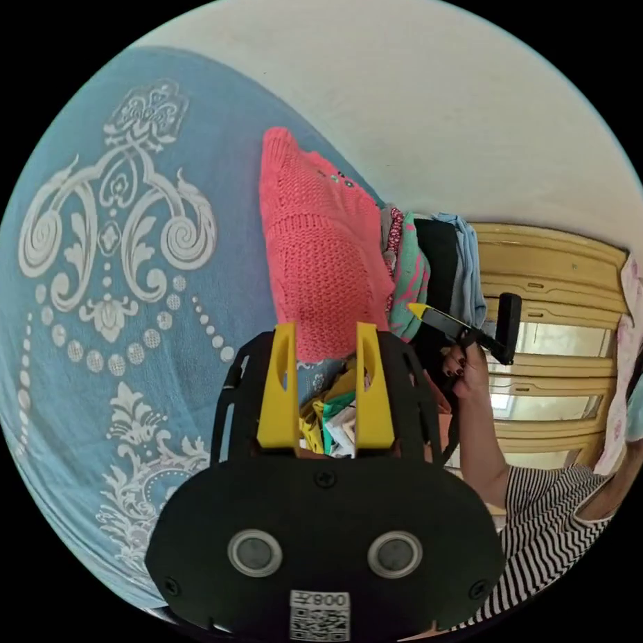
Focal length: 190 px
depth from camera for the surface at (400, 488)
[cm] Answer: I'd say 4.0 cm.
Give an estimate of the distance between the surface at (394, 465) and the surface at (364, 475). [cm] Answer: The distance is about 1.0 cm.
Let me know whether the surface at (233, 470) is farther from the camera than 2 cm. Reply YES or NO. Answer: YES
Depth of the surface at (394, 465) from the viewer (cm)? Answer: Close to 4.6 cm.
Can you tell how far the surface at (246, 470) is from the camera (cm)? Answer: Approximately 4.6 cm.
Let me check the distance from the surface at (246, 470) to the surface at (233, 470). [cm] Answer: I'd say 0.4 cm.
